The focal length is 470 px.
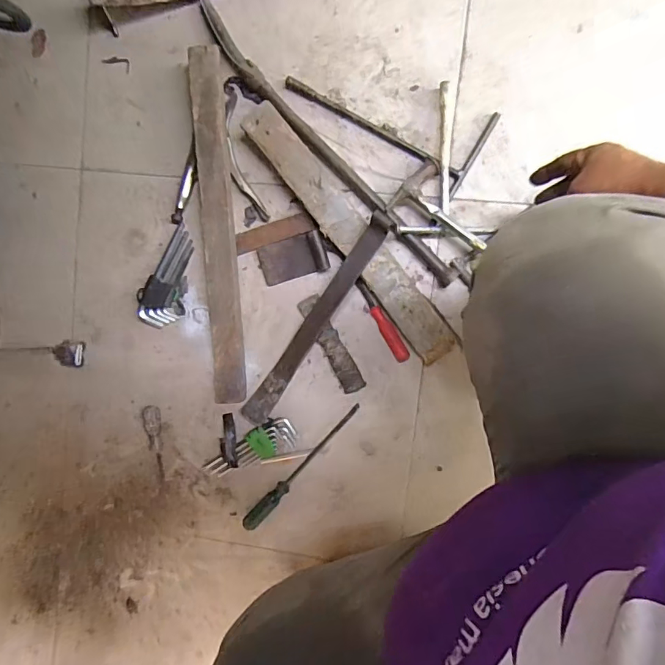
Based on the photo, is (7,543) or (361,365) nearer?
(361,365)

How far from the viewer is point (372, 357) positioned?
738 millimetres

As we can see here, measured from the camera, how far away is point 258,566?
31.07 inches

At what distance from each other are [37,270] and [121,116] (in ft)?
0.999

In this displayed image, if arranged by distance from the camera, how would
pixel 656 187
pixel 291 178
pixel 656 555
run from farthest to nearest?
1. pixel 291 178
2. pixel 656 187
3. pixel 656 555

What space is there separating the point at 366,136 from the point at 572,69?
0.307 m

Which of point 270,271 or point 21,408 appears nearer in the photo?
point 270,271

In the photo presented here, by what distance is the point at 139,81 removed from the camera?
763mm

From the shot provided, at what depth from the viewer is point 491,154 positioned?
2.244ft

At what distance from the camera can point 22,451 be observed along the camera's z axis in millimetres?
832

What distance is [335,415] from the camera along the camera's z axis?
75.2 centimetres

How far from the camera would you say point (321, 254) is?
71.5 centimetres

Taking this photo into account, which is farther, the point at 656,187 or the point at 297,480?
the point at 297,480

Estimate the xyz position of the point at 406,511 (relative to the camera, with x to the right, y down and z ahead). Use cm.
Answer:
(11.8, 28.7, 74.7)

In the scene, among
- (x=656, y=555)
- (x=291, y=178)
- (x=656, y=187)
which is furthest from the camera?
(x=291, y=178)

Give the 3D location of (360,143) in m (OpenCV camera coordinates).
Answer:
(0.044, -0.290, 0.715)

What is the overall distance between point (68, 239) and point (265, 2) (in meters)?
0.503

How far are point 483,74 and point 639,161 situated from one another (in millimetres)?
330

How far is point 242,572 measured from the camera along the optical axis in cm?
79.3

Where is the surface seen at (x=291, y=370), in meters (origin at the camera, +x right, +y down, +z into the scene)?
(-0.065, 0.060, 0.750)

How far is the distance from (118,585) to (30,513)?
0.202m

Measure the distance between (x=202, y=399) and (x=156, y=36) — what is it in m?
0.589

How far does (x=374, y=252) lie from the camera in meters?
0.679
